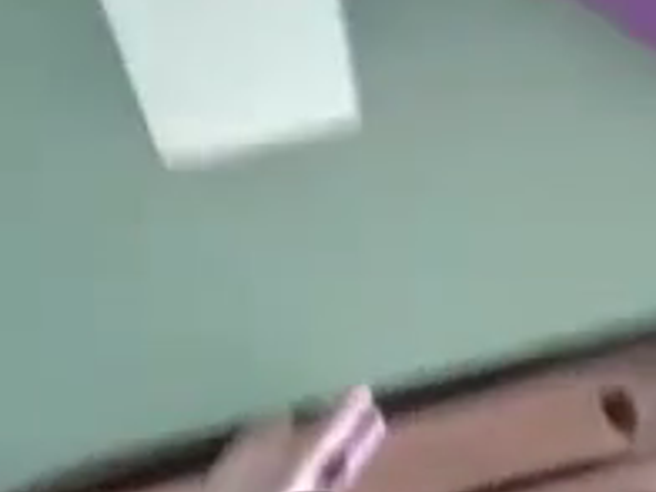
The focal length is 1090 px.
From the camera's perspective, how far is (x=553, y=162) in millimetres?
202

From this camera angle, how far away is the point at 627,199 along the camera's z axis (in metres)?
0.213

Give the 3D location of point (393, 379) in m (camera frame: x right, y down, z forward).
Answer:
(0.015, 0.031, 0.245)

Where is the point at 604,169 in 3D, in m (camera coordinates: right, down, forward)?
(0.053, -0.014, 0.205)

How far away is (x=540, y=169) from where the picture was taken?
0.665ft

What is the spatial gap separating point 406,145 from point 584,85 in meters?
0.032

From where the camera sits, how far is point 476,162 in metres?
0.198

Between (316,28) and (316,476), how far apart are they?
0.101 metres

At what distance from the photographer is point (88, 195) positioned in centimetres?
18.8

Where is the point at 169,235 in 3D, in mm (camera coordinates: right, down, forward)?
(-28, -1, 199)

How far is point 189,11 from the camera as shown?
15.7 cm

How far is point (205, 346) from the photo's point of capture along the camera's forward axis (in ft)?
0.739

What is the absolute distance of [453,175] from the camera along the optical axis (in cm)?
20.0

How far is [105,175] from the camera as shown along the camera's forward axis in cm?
18.6

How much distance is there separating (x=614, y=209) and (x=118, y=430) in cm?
11.7

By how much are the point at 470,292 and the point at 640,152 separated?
0.151 ft
